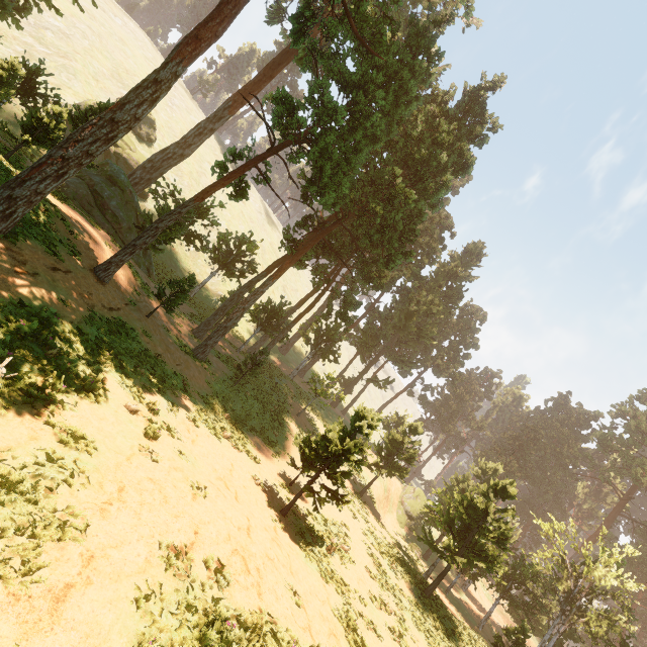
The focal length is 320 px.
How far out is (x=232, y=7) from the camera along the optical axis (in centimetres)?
1181

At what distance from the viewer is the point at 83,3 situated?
5166cm

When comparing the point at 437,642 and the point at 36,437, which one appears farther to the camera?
the point at 437,642

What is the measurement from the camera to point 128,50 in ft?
184

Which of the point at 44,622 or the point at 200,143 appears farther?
the point at 200,143

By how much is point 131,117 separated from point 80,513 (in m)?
12.5

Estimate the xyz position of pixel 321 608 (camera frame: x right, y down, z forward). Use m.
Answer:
(-0.05, 9.25, 10.52)

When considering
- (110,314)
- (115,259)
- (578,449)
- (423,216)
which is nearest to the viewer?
(110,314)

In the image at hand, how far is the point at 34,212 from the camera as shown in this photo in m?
14.0

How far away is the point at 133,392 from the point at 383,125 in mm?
18818

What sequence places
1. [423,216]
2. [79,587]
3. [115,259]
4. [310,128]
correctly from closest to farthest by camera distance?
[79,587]
[115,259]
[310,128]
[423,216]

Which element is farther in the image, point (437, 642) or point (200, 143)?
point (200, 143)

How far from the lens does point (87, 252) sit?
16.6 m

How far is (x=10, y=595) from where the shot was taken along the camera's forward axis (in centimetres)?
433

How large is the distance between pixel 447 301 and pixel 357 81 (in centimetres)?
3651

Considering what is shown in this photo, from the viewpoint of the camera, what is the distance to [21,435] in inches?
263

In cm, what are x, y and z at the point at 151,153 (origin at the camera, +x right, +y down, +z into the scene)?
(-2364, -2337, 4438)

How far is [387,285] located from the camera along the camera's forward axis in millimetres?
39312

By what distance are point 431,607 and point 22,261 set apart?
1057 inches

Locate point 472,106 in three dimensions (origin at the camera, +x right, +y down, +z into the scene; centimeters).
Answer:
(1139, -1656, 2470)

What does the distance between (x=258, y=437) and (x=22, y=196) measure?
1753 cm

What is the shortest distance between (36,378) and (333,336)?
3251 centimetres

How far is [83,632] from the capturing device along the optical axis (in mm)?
4590
